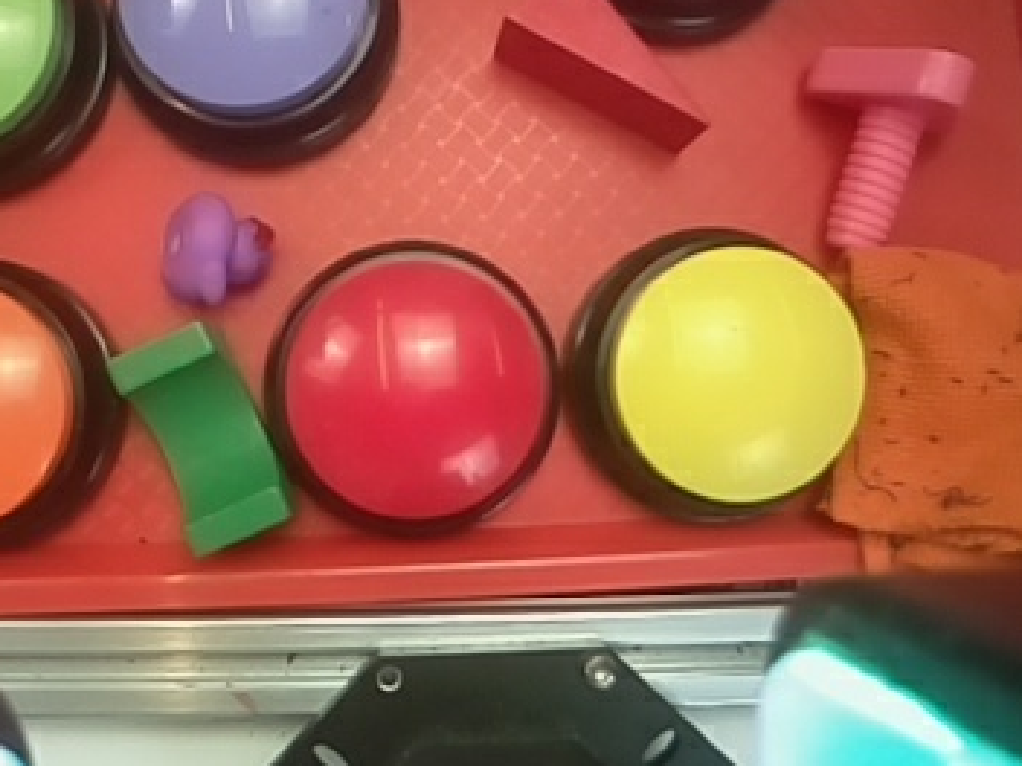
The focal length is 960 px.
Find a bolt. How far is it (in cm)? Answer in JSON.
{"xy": [884, 132], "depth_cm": 30.1}
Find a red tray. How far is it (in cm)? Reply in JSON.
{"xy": [402, 567], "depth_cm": 30.0}
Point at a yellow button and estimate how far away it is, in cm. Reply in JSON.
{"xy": [727, 372], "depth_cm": 27.9}
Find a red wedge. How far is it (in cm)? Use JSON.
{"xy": [596, 50], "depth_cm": 29.6}
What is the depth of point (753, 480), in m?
0.278
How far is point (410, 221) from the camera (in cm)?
31.5
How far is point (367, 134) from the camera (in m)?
0.315
